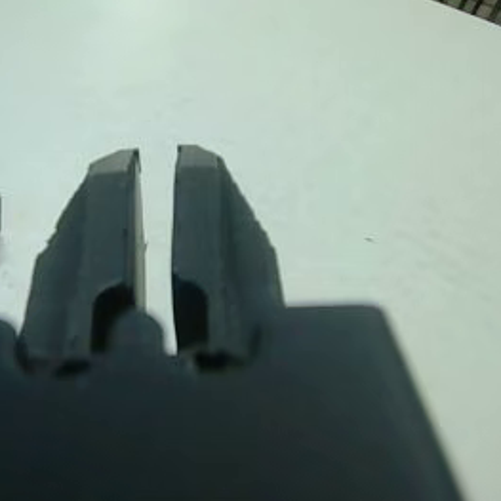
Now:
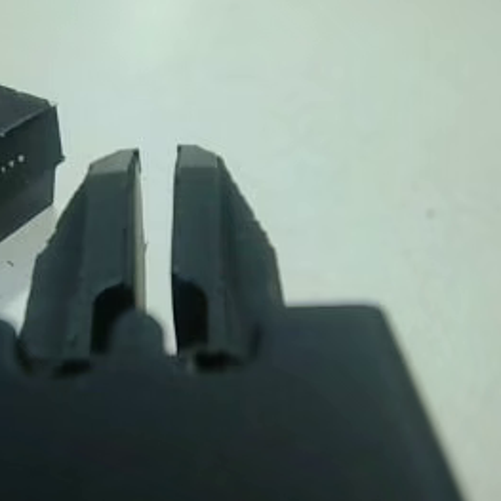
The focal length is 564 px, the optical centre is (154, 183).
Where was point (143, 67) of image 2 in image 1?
[105, 90]
